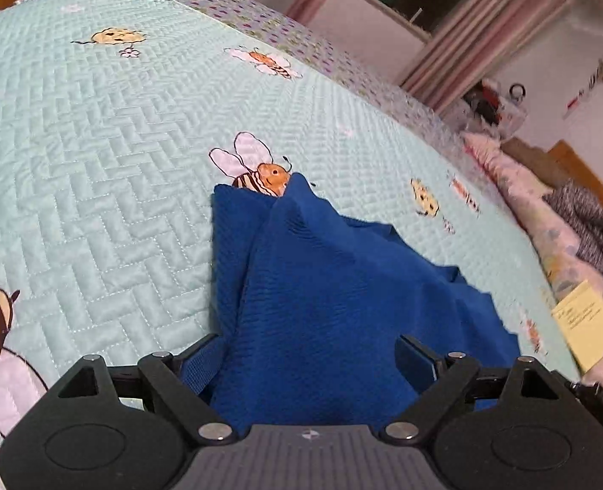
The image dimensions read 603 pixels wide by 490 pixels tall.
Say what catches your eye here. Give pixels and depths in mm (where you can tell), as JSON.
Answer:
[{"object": "bedspread", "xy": [93, 161], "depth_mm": 211}, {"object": "blue garment", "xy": [348, 293]}]

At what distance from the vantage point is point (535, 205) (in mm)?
1017

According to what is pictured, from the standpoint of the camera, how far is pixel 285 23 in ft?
3.515

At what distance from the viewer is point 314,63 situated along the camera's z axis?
2.612 feet

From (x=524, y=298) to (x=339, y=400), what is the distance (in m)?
0.610

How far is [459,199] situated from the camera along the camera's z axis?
0.694 meters

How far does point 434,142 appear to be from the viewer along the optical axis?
3.255 ft

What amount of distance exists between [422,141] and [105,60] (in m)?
0.816

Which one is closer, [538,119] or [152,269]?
[152,269]

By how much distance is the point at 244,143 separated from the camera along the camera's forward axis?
1.102ft

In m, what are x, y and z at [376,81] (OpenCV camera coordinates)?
(0.299, -0.669, 1.147)

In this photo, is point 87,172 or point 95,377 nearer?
point 95,377

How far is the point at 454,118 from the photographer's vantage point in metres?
2.102

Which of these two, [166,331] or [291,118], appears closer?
[166,331]

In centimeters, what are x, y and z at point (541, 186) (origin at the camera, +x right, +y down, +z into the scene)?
(105.6, -27.9, 109.2)

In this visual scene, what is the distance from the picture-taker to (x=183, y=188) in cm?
24.7

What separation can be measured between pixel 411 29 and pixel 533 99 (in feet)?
3.617

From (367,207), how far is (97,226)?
1.021 feet
